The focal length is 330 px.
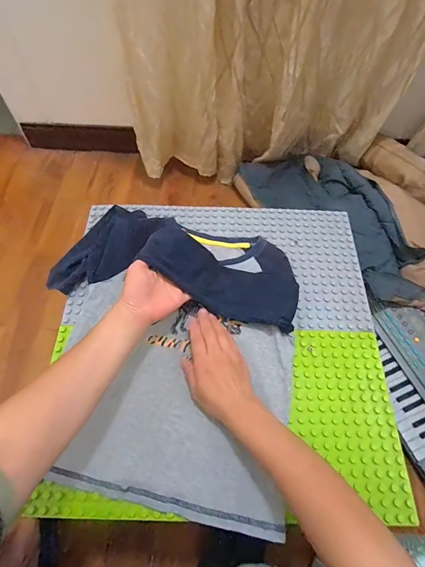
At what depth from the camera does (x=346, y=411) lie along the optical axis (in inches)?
18.65

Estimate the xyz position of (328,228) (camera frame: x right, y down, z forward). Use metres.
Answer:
(0.222, -0.104, 0.633)

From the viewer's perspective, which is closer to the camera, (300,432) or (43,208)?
(300,432)

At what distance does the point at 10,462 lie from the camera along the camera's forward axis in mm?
310

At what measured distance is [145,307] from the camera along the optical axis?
450 millimetres

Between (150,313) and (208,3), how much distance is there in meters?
0.645

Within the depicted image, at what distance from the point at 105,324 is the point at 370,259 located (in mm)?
691

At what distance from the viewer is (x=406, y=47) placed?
76.4 centimetres

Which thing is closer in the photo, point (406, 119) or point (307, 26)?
point (307, 26)

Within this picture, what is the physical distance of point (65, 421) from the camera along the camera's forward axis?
356 mm

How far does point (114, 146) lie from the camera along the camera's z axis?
3.913 feet

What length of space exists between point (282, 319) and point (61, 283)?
0.369 m

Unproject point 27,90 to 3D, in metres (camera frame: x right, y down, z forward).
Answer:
(-0.654, -0.683, 1.173)

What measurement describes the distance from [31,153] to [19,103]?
0.710 ft

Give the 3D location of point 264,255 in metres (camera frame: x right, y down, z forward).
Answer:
(0.090, -0.049, 0.577)

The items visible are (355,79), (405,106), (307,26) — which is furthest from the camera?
(405,106)

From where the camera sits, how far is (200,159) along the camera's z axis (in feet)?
3.294

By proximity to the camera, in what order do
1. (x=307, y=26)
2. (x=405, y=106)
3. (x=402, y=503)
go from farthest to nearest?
(x=405, y=106)
(x=307, y=26)
(x=402, y=503)

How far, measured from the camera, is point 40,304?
0.860 meters

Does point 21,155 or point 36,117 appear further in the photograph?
point 36,117

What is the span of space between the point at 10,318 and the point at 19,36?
2.940 ft

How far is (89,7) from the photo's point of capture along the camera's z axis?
1.110 metres

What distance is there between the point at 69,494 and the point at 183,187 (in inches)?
35.35
